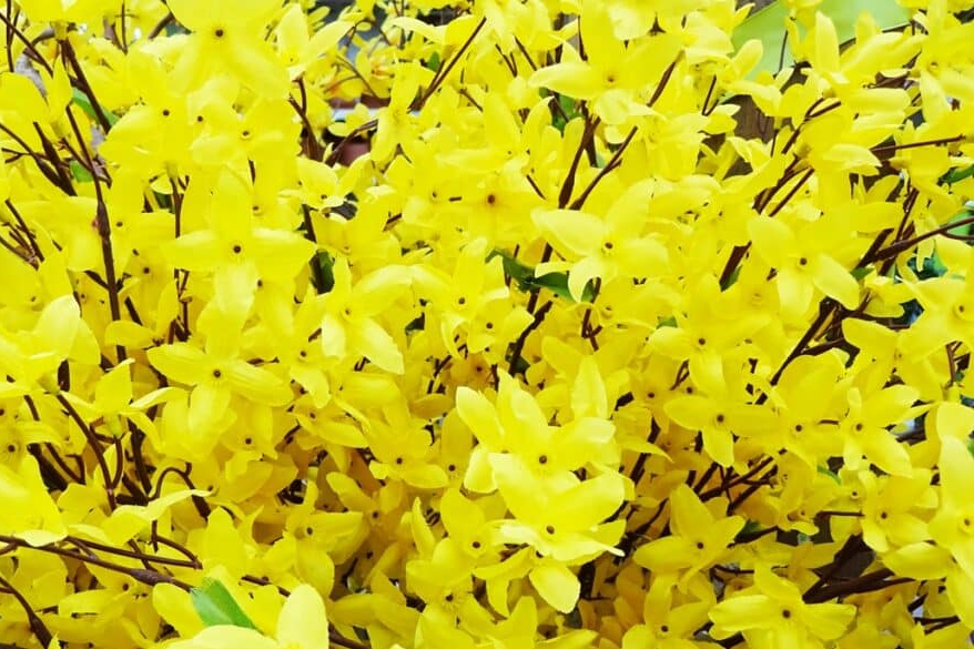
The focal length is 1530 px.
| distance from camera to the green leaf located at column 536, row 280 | 58.1 cm. |
